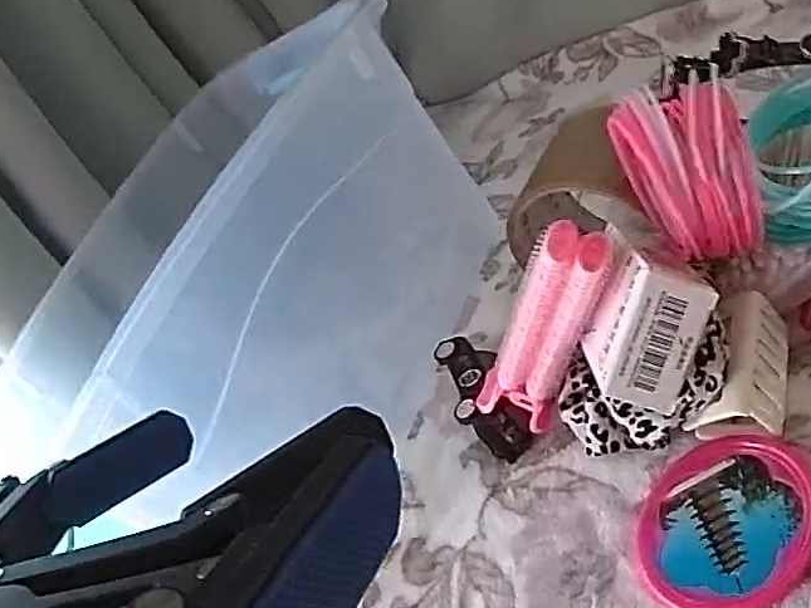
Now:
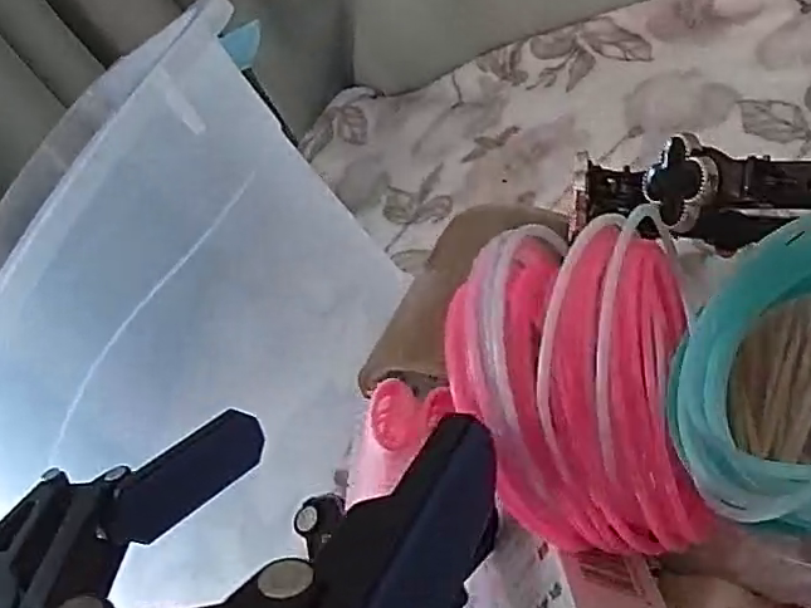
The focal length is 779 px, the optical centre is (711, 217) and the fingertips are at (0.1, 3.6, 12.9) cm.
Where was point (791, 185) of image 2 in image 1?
[786, 51]
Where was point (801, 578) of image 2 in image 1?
out of view
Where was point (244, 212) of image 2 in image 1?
[381, 159]
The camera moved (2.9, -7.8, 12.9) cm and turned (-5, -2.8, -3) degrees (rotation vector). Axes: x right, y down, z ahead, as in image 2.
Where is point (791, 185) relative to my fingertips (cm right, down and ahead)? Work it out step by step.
Same point in image 1: (786, 51)
Lens distortion: small
Without the rotation = (786, 51) rotated by (5, 2.8, 3) degrees = (837, -18)
Shift in y = -18 - 185 = -203 px
Pixels from centre = -18 - 217 = -235 px
Depth = (focal length × move down - pixels from centre × move ahead) / shift = (779 × (-7.8) - (-235) × 12.9) / (-203) = (-6076.2 - (-3031.5)) / (-203) = -3044.7 / (-203) = 15.0 cm
Right of the camera = (x - centre x) × depth / focal length = (791 - 711) × 15.0 / 779 = 1.5 cm
Down from the camera = (y - centre y) × depth / focal length = (185 - 217) × 15.0 / 779 = -0.6 cm
Offset = (right, down, depth) - fingertips = (1.5, -0.6, 15.0) - (0.1, 3.6, 12.9) = (1.4, -4.2, 2.1) cm
Would the fingertips close on that exact spot? no
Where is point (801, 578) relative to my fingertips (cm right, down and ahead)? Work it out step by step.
Same point in image 1: out of view, so can't triangulate
Estimated depth ≈ 15.5 cm
Right of the camera ≈ 1.9 cm
Down from the camera ≈ 7.8 cm
Offset = (right, down, depth) - fingertips = (1.9, 7.8, 15.5) - (0.1, 3.6, 12.9) = (1.8, 4.2, 2.6) cm
Would the fingertips close on that exact spot? no
